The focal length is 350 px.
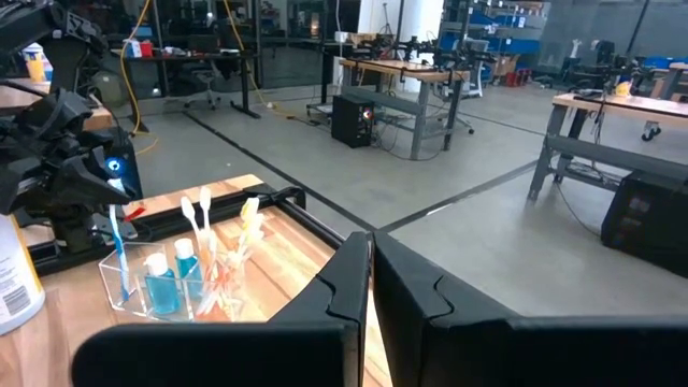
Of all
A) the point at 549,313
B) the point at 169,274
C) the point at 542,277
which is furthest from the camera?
the point at 542,277

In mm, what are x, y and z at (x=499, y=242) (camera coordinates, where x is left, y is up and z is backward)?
(-1028, -343, -2279)

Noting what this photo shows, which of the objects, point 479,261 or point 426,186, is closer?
point 479,261

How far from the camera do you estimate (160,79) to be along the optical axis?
14.595 ft

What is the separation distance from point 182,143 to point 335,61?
253.6cm

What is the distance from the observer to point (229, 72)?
4.877 meters

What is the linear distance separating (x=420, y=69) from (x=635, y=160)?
1889mm

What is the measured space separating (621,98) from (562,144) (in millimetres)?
525

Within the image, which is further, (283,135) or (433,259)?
(283,135)

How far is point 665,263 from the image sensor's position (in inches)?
81.97

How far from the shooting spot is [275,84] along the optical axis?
559.2cm

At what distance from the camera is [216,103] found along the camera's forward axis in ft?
16.688

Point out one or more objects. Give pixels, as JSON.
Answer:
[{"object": "white-blue toothbrush", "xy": [119, 252]}]

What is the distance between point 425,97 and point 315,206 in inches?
65.33

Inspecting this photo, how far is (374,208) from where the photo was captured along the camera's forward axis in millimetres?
2593

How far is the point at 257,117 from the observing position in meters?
4.651

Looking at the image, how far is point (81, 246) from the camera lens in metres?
0.571

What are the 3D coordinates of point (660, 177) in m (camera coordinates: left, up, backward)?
(-1.926, 0.071, -2.092)
